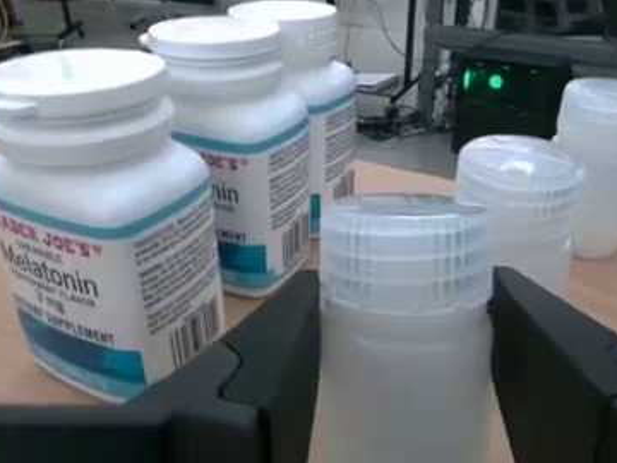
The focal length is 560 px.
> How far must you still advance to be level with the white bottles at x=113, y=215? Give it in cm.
2.7 cm
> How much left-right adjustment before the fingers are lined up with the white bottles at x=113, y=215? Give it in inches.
left by 2.6 in
